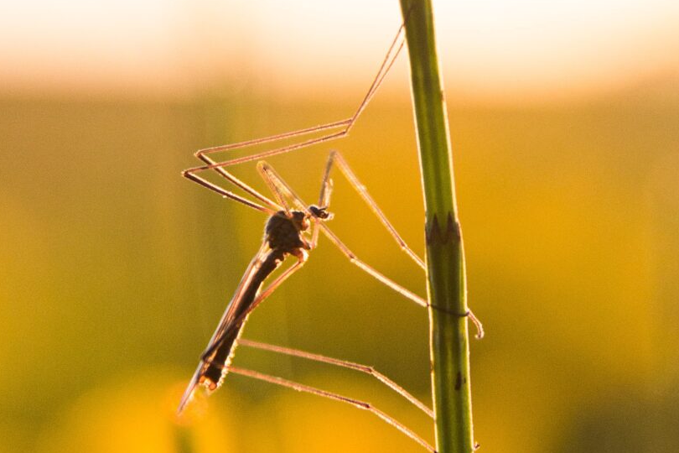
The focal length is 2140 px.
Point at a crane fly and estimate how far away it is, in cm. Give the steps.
Position in the image: (295, 252)
Edges: (295, 131), (299, 389)
Size in pixels = sqrt((299 - 295)^2 + (389 - 131)^2) = 258 px
Physical size: about 1.9 cm
Distance from the camera = focal length * physical size / size in pixels = 2140 * 1.9 / 258 = 15.8 cm
